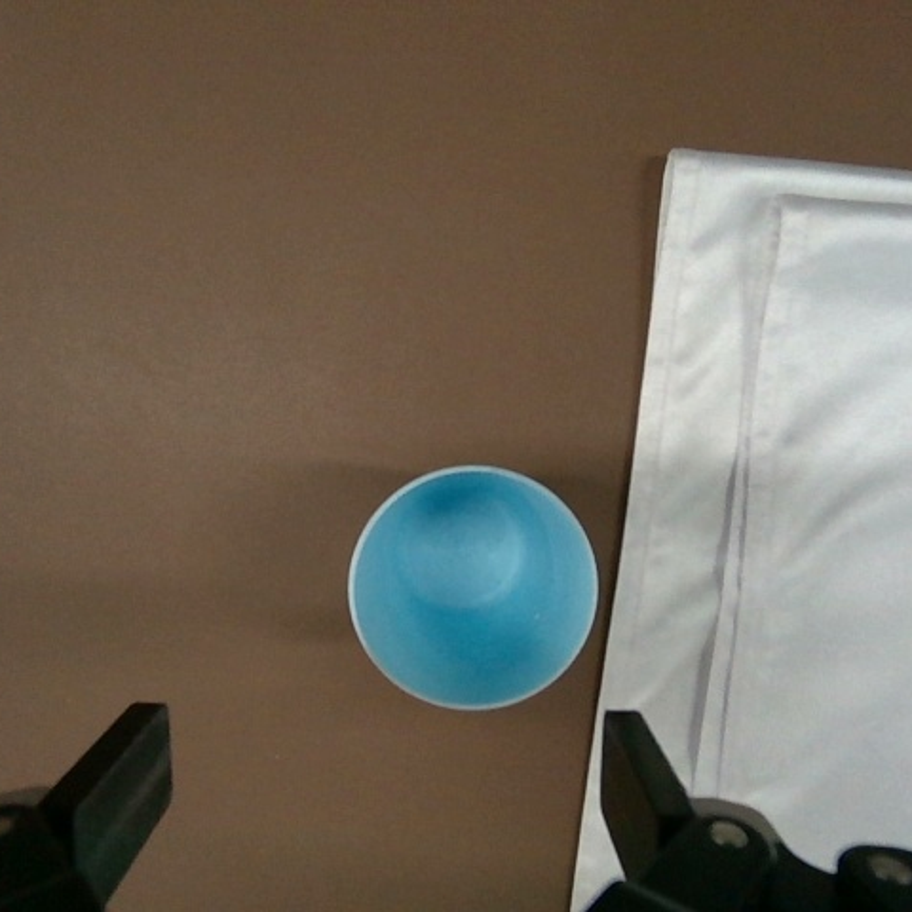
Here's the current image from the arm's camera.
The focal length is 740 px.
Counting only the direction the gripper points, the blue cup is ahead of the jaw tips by 5.7 in.
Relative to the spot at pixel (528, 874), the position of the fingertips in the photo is higher.
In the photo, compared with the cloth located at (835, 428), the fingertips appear lower.
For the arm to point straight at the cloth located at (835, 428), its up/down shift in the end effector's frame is 2.5 in up.
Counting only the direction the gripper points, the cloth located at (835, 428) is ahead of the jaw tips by 5.9 in.
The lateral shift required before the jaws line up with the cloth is 7.0 in to the right.
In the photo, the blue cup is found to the right of the gripper.
